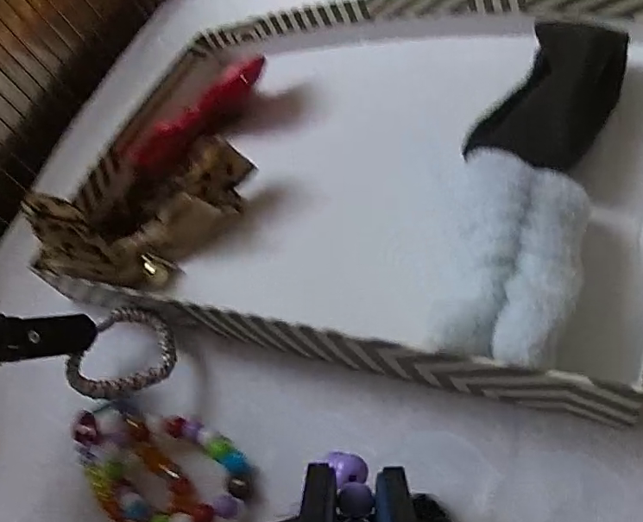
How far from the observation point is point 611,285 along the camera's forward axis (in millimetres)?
176

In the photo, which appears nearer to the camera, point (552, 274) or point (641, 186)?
point (552, 274)

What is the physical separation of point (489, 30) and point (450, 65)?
0.04 m

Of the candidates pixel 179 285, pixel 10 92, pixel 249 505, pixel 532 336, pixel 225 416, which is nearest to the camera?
pixel 532 336

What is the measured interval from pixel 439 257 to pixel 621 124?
11.2cm

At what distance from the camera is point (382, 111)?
0.29 metres

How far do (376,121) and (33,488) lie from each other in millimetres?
280

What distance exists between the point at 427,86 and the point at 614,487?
0.746 feet

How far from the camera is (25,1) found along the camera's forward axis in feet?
1.67

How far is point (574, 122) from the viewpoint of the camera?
188mm

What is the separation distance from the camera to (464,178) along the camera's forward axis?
183 millimetres

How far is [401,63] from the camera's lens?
308mm

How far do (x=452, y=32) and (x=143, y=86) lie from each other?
293 mm

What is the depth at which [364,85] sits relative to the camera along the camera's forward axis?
310mm

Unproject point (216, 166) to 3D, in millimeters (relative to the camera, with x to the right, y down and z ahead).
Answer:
(-55, -51, 273)

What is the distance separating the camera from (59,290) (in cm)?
31.3

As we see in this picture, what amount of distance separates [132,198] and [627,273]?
0.865ft

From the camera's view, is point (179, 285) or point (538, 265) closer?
point (538, 265)

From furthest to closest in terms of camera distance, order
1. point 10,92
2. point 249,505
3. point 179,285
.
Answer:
point 10,92, point 179,285, point 249,505

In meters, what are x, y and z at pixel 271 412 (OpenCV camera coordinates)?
(-0.021, 0.061, 0.208)

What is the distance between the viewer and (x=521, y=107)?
20.9cm

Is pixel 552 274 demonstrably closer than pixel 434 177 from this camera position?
Yes

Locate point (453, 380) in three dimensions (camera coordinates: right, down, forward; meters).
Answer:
(0.044, 0.039, 0.168)
